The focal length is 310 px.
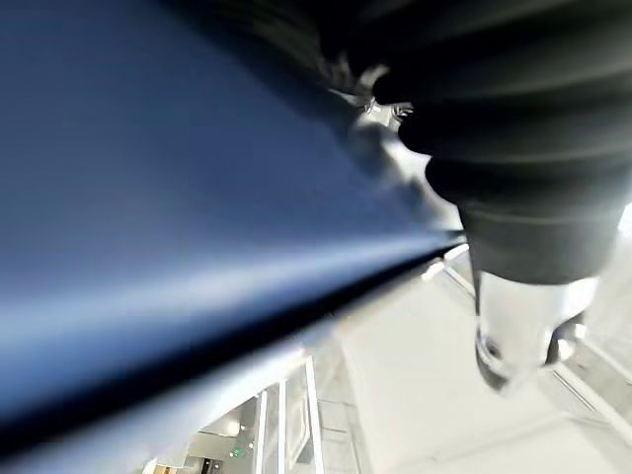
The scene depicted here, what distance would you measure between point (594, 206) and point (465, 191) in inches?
0.86

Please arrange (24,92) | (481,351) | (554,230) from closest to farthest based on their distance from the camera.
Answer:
1. (24,92)
2. (554,230)
3. (481,351)

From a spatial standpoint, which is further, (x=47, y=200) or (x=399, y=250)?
(x=399, y=250)

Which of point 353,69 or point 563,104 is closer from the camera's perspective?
point 563,104

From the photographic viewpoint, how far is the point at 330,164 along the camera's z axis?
69mm

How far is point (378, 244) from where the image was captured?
67mm

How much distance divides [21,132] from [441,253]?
0.083 metres

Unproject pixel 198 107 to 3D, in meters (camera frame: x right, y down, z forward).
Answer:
(-0.018, -0.022, 0.045)

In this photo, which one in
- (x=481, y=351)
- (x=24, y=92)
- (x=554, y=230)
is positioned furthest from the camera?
(x=481, y=351)

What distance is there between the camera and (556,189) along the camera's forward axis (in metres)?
0.057

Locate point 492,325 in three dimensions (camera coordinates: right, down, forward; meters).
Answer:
(0.056, 0.024, 0.103)

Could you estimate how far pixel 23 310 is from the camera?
0.122ft

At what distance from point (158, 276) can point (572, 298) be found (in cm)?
9.6

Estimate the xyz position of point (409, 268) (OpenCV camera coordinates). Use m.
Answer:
(0.021, 0.003, 0.075)

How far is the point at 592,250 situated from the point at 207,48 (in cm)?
8.3

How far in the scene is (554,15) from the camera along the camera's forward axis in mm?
38

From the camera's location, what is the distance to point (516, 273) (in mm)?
77

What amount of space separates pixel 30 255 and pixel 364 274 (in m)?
0.048

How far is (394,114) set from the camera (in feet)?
0.321

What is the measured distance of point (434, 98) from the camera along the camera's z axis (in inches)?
2.52

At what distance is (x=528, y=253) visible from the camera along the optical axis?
0.073 m

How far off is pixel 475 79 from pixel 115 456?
71 millimetres
